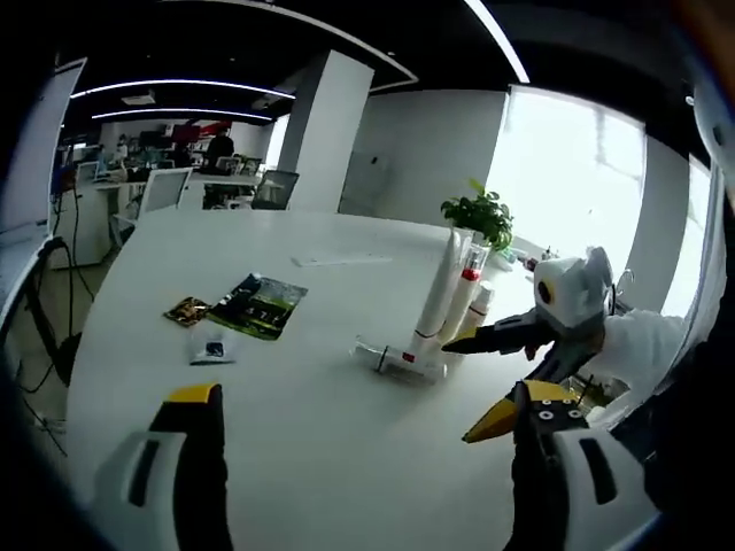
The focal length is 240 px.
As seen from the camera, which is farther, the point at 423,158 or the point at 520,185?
the point at 423,158

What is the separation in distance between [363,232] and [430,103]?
286.8 centimetres

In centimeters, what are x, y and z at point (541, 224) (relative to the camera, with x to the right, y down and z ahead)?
(176.0, -53.1, 202.4)

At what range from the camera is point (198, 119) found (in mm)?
3773

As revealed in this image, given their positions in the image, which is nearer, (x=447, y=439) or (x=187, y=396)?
(x=187, y=396)

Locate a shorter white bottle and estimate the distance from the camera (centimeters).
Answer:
[478,308], 32.3 centimeters

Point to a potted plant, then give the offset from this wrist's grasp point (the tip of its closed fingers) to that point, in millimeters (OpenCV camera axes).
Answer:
[482, 215], offset (518, -331, 893)

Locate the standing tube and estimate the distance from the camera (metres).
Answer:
[440,293], 0.302 metres

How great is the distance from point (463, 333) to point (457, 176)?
2.738 metres

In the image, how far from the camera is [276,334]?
0.300m

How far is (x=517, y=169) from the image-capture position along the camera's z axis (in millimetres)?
2120

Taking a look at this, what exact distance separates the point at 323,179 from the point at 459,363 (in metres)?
2.868

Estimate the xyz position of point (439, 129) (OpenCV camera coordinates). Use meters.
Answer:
(0.866, -1.883, 2.618)

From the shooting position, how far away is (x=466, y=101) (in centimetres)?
228.1

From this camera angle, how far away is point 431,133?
8.858ft

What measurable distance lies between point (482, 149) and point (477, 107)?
617 millimetres

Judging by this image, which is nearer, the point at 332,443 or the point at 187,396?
the point at 187,396

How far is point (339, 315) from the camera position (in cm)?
38.6

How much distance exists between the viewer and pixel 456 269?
0.964 feet

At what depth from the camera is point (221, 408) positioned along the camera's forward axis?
0.270 ft
